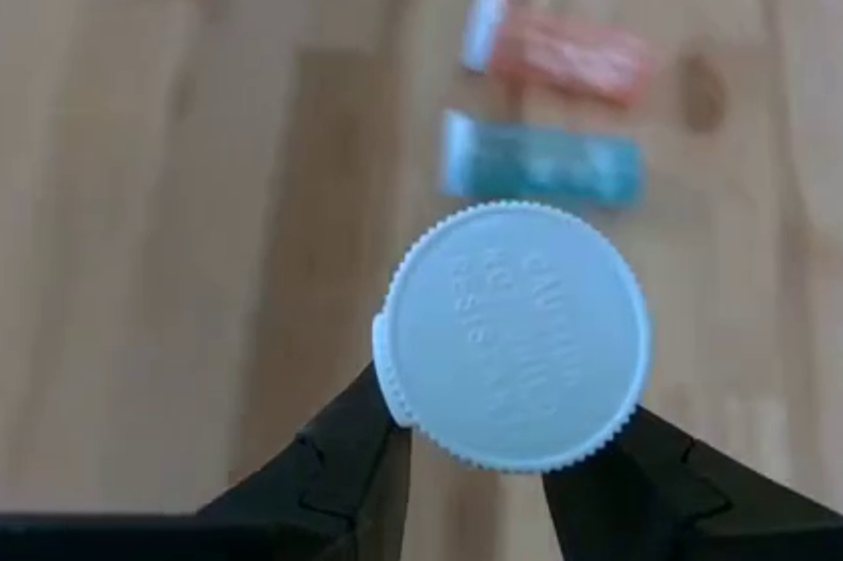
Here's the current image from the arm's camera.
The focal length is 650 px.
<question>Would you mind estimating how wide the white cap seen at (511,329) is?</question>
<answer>1.1 in</answer>
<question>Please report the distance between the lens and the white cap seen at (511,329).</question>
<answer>2.7 in</answer>
